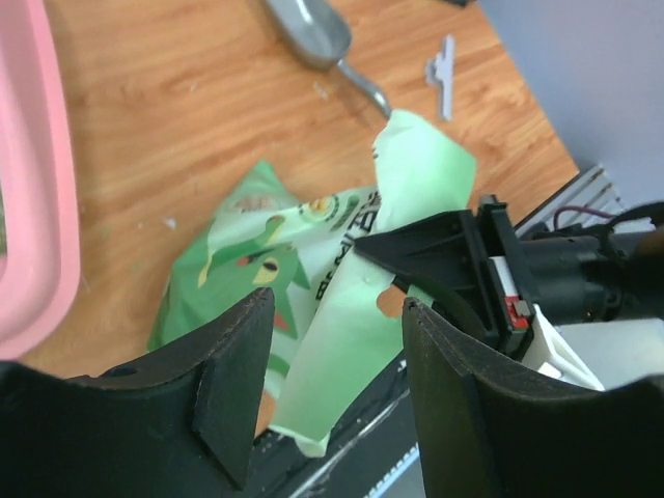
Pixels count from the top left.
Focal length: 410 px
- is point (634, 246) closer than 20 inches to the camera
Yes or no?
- Yes.
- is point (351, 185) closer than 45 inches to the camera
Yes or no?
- Yes.
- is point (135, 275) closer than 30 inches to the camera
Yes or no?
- Yes.
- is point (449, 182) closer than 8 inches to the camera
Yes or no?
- No.
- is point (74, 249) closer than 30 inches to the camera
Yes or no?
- Yes.
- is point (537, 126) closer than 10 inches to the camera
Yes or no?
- No.
